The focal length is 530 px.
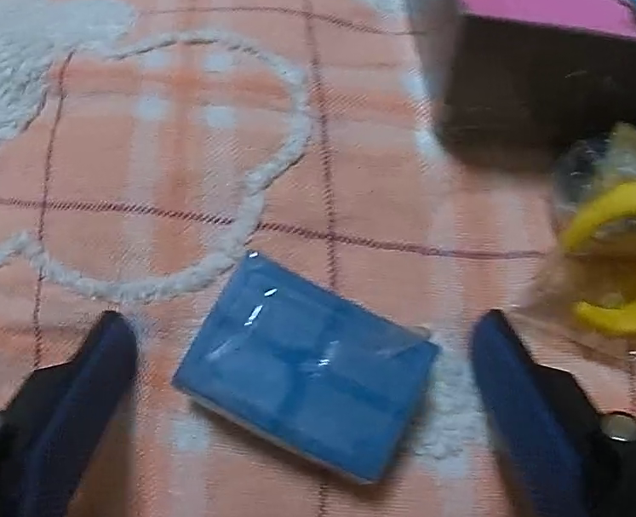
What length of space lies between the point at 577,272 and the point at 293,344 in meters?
0.073

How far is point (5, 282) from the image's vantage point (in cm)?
11.9

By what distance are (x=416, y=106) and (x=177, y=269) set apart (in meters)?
0.079

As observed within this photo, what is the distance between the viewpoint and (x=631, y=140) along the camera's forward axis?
100 mm

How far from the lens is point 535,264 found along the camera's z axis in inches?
4.86

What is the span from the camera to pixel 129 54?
144mm

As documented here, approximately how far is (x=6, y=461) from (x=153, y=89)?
0.106m

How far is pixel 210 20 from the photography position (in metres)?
0.154

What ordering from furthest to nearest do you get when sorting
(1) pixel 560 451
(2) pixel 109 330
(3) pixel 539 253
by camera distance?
(3) pixel 539 253 → (2) pixel 109 330 → (1) pixel 560 451

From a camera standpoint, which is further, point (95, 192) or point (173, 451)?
point (95, 192)

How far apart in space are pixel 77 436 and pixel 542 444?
0.260 feet

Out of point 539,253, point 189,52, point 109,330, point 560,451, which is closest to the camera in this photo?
point 560,451

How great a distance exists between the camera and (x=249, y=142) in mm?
132

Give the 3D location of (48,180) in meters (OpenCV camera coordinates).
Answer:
(-0.073, -0.020, 0.128)

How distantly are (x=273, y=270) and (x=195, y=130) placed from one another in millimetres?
55

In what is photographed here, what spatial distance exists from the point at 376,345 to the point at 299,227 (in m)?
0.041

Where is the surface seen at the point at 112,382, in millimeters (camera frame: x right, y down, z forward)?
(-41, 26, 99)

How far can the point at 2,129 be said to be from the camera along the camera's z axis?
13.4 cm

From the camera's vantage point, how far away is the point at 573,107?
122 millimetres

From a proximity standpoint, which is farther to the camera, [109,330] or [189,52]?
[189,52]

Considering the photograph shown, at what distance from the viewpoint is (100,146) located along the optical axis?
0.130m

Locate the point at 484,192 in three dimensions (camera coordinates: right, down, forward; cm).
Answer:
(4.3, -1.7, 13.2)

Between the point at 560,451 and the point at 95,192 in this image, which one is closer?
the point at 560,451
